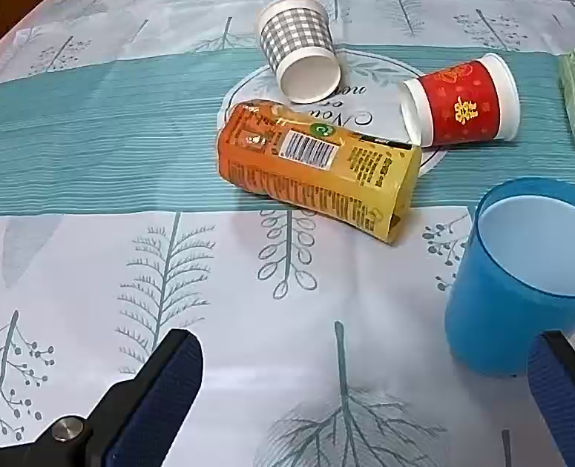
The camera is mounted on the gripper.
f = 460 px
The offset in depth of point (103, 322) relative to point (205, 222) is -43 millimeters.
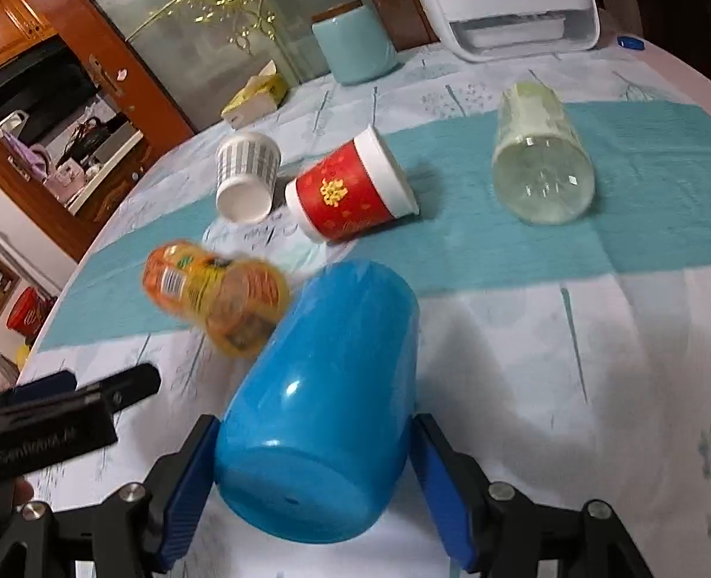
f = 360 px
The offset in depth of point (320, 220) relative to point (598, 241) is 52 millimeters.
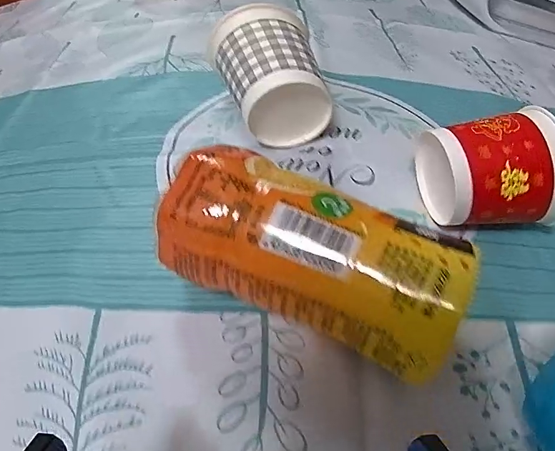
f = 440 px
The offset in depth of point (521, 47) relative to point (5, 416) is 294 millimeters.
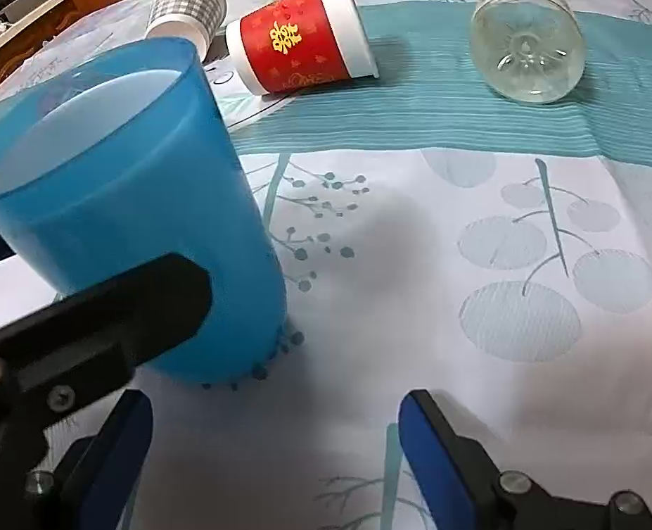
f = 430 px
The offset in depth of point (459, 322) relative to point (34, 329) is 84 millimeters.
